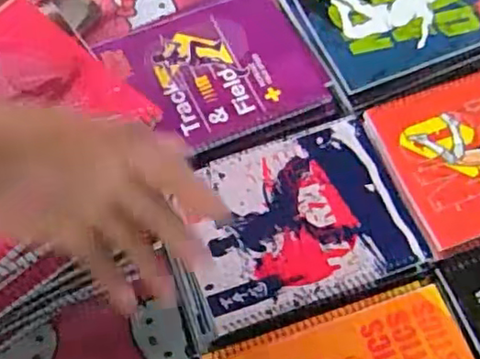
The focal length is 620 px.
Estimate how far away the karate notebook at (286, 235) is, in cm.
55.1
